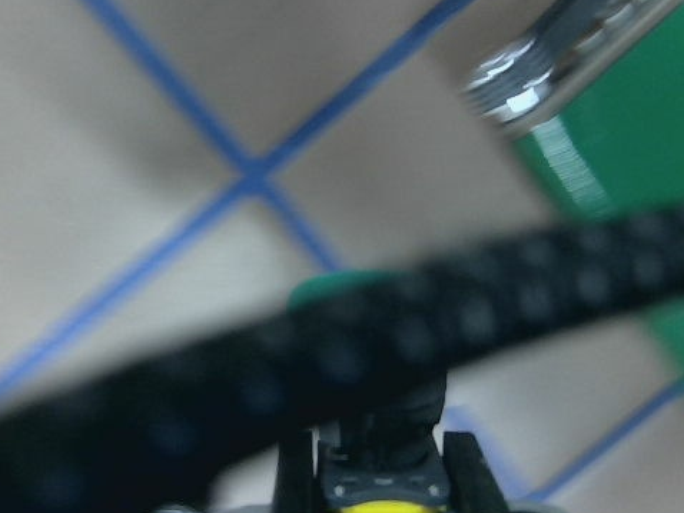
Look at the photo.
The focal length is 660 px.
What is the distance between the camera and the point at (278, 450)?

5.8in.

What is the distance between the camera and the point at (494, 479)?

5.3in.

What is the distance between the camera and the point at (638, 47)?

12.0in.

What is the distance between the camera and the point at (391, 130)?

11.9in.

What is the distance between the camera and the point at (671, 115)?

12.3in.

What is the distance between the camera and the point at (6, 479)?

4.8in.

